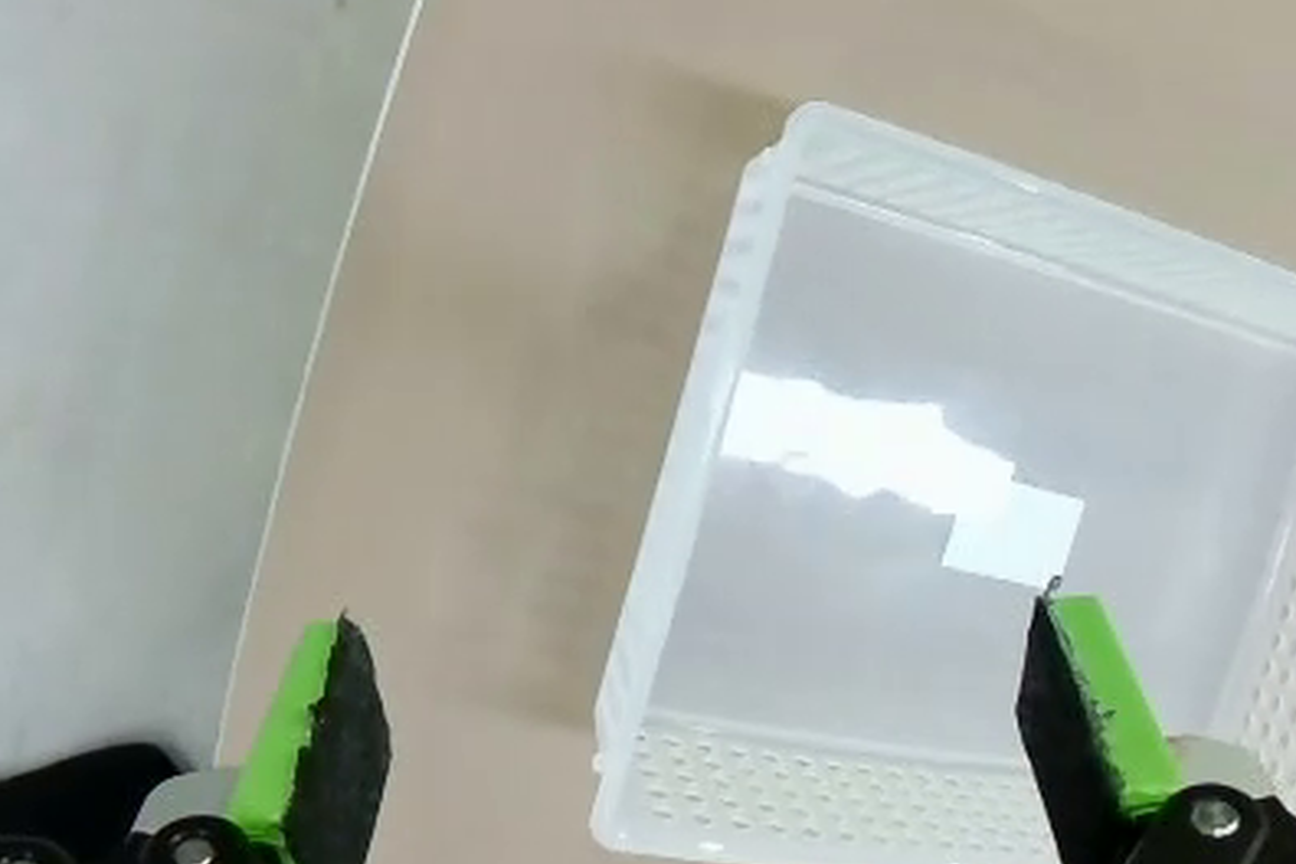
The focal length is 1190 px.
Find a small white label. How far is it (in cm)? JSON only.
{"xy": [1022, 541], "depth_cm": 41.0}
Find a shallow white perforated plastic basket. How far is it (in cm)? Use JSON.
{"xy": [957, 361], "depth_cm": 39.9}
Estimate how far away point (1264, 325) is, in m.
0.42
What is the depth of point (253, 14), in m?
1.14
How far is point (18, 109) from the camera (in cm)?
109.6
